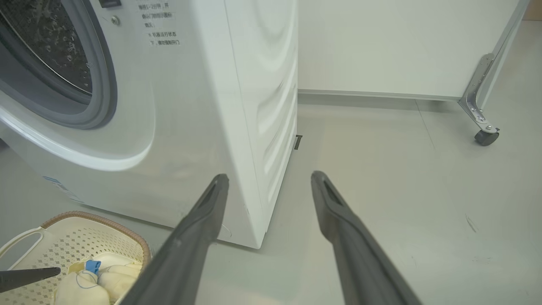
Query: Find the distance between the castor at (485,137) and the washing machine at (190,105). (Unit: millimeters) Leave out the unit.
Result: 862
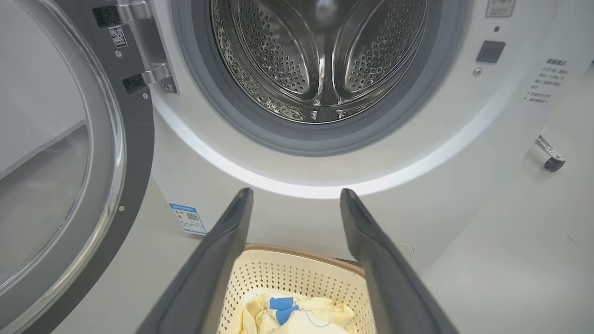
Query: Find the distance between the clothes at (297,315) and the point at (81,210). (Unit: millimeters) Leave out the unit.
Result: 306
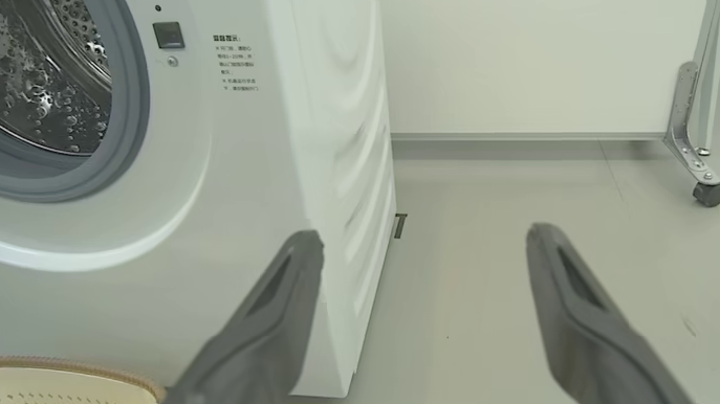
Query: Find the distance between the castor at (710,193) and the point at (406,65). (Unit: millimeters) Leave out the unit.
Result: 638
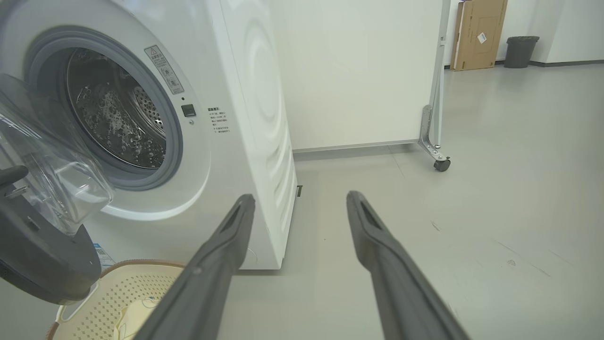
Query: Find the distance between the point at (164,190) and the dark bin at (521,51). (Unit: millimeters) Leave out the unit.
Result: 3533
